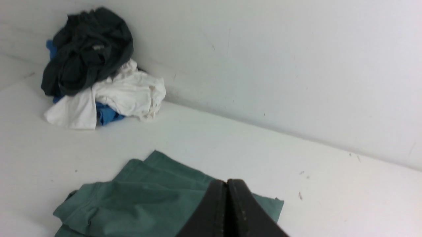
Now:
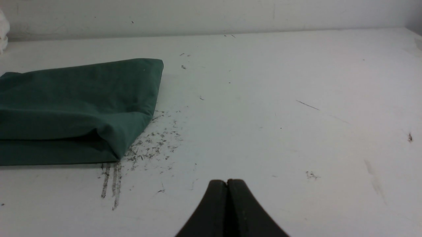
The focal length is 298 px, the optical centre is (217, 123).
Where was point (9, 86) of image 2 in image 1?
[159, 196]
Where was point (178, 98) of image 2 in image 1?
out of view
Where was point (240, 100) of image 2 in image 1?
out of view
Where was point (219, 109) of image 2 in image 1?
out of view
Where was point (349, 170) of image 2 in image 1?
out of view
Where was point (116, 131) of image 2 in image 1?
out of view
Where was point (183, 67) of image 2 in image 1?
[300, 195]
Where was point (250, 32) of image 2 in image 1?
[378, 157]
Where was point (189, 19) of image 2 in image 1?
[319, 128]
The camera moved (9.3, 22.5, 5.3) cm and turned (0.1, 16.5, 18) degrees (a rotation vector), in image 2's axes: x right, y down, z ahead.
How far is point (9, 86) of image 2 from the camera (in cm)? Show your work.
Match in image 1: (159, 196)
Lens distortion: small
Corrected for the turn = (159, 196) rotated by (-0.1, -16.5, -18) degrees = (93, 233)
Parallax in y = 233 − 86 = 147 px
Pixels from centre = 233 − 123 = 110 px
Depth = (focal length × move down − pixels from centre × move ahead) ÷ parallax = (298 × 22.5 − 110 × 5.3) ÷ 147 = (6705 − 583) ÷ 147 = 6122 ÷ 147 = 41.6 cm
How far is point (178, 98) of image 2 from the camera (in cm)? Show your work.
Match in image 1: out of view, so can't triangulate
Depth ≈ 47.4 cm
